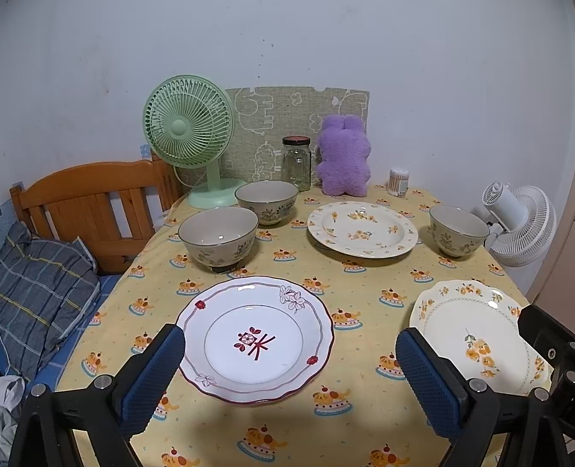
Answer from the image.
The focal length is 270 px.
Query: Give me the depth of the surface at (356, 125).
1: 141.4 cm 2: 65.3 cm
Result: 2: 65.3 cm
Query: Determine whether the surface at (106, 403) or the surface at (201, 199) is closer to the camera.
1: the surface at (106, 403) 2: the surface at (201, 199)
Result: 1: the surface at (106, 403)
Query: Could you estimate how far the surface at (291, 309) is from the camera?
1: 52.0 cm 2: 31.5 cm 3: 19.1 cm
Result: 2: 31.5 cm
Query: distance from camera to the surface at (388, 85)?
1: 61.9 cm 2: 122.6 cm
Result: 1: 61.9 cm
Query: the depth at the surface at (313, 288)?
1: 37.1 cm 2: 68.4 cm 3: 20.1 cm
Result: 1: 37.1 cm
